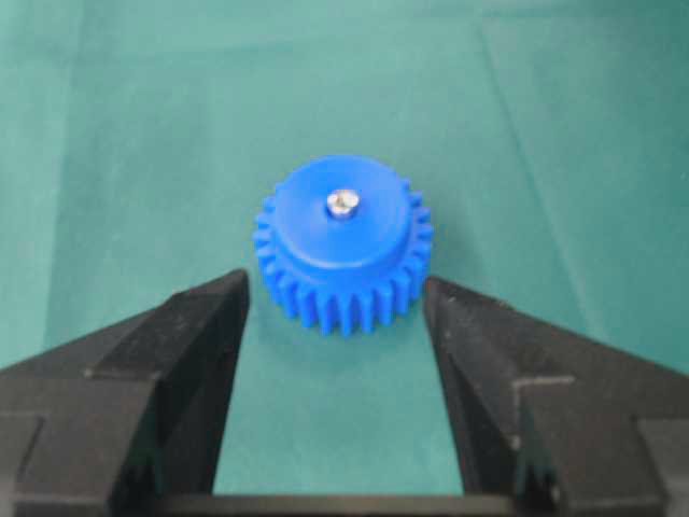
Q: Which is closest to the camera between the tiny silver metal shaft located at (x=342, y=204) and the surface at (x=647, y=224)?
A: the tiny silver metal shaft located at (x=342, y=204)
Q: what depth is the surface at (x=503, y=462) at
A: 0.111 m
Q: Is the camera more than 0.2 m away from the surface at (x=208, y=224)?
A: yep
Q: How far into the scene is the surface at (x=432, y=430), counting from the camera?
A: 0.291 m
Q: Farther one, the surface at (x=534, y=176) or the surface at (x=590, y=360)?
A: the surface at (x=534, y=176)
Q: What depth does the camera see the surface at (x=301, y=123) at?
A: 0.382 m
